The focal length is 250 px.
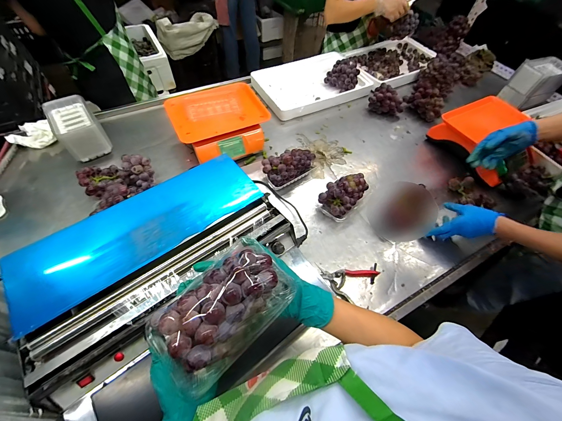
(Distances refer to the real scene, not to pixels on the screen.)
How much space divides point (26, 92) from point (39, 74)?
0.337 metres

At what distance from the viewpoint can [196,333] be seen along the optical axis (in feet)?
0.861

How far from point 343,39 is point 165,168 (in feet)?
4.083

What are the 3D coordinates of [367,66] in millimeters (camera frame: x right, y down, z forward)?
(475, -798, 1356)

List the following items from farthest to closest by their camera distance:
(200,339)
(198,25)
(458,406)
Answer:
1. (198,25)
2. (200,339)
3. (458,406)

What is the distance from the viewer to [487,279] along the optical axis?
1.002 metres

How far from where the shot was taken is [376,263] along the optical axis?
0.682m

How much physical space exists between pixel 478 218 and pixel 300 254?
497 millimetres

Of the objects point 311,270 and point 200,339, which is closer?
point 200,339

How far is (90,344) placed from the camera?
391 mm

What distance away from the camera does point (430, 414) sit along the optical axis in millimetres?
192

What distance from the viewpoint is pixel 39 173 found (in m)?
0.794

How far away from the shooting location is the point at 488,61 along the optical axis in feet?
5.164

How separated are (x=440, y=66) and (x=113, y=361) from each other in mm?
1673

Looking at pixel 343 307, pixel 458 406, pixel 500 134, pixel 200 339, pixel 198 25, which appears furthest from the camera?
pixel 198 25

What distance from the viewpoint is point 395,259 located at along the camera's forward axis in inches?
28.12

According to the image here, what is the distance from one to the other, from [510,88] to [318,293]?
151.9 centimetres

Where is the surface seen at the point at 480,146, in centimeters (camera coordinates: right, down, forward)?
(60.3, -19.3, 74.2)

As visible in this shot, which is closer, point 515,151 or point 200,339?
point 200,339

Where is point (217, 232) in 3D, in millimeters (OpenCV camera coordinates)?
(-137, 47, 529)

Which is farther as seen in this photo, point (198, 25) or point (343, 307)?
point (198, 25)

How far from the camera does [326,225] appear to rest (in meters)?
0.759

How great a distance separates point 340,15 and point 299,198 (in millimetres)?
1016
